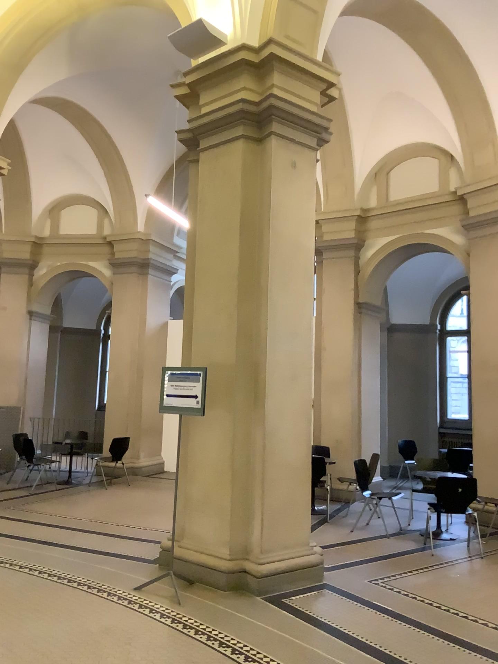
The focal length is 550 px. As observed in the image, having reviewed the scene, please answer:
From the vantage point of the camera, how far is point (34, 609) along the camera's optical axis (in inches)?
155

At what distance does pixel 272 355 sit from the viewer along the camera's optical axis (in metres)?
4.89

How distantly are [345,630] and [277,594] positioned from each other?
0.71 metres

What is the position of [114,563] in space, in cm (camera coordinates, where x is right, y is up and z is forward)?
(-120, -206, 490)

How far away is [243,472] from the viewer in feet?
15.6

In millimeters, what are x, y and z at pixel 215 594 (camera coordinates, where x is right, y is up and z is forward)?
(-272, -2062, 4324)

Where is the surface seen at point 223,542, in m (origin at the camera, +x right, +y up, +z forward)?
(-0.23, -1.80, 4.70)

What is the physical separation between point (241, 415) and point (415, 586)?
203cm

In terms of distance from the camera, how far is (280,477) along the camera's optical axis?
485cm

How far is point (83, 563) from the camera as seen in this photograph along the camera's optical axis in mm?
4879

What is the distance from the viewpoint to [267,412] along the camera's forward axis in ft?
15.8

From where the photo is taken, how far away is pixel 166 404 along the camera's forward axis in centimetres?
468

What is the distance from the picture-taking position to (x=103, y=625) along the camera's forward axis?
3730 millimetres

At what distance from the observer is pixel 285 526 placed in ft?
15.8
